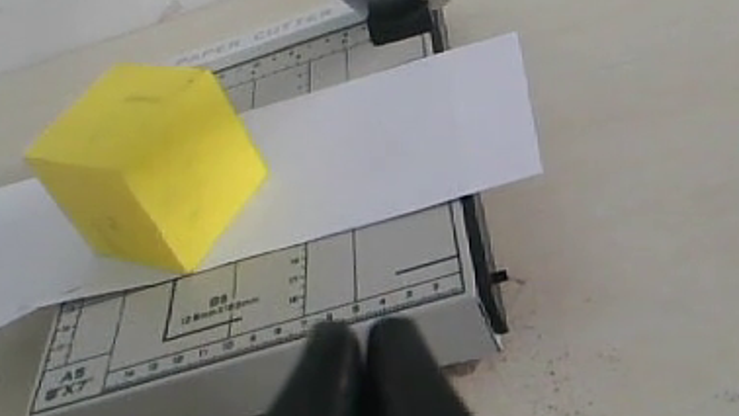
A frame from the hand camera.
narrower than 200 mm, the cube?
Options: Yes | No
Yes
Camera-to-cube range?
Options: 361 mm | 165 mm | 791 mm | 75 mm
361 mm
how far away is the paper from the camera in this shot
Options: 1838 mm | 403 mm | 189 mm | 861 mm
403 mm
